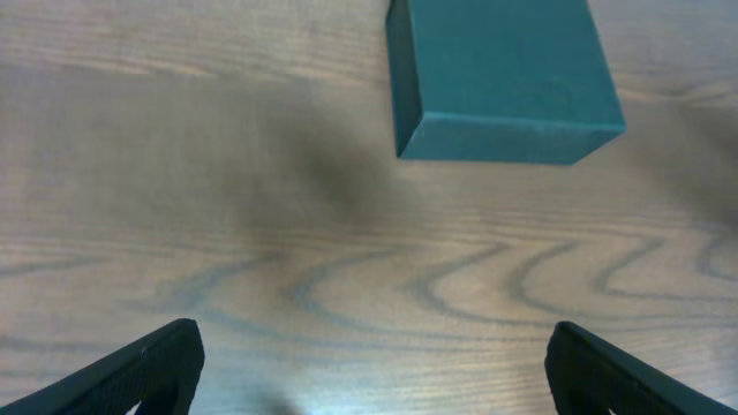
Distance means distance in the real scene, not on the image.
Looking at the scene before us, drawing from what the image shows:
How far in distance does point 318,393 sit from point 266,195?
175 mm

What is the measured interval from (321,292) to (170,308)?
12.1 centimetres

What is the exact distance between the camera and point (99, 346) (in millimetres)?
281

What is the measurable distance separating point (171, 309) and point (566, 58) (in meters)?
0.417

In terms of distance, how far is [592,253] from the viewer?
0.390m

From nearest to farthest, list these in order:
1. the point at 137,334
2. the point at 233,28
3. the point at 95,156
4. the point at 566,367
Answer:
the point at 566,367, the point at 137,334, the point at 95,156, the point at 233,28

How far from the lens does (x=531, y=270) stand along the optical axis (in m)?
0.371

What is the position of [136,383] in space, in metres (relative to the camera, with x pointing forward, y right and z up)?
(0.073, -0.046, -0.034)

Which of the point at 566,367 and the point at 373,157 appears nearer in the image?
the point at 566,367

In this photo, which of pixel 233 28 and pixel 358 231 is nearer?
pixel 358 231

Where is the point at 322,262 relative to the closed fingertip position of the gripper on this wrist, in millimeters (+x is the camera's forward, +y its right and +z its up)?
(238, -43, -14)

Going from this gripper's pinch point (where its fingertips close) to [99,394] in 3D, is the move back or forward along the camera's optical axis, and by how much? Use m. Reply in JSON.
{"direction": "back", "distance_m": 0.031}

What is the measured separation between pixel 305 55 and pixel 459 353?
0.335m

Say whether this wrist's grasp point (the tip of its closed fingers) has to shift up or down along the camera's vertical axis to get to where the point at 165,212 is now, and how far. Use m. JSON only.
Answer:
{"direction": "up", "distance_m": 0.030}

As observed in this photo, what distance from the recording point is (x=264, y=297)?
12.39 inches

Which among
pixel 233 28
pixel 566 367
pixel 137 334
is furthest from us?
pixel 233 28

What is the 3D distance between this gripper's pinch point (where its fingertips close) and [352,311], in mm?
237

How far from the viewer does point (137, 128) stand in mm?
340

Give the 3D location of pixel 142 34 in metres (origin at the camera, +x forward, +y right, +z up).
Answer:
(0.371, -0.230, 0.175)

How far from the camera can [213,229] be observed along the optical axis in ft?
1.064

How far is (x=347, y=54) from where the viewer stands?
41.1 centimetres

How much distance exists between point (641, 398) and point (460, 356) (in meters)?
0.290

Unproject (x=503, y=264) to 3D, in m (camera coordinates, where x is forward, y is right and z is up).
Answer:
(0.367, 0.129, -0.055)

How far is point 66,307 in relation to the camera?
0.934 ft

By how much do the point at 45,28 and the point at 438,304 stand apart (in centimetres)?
45.3

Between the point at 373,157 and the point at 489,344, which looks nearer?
the point at 489,344

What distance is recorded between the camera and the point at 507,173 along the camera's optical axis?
1.317 ft
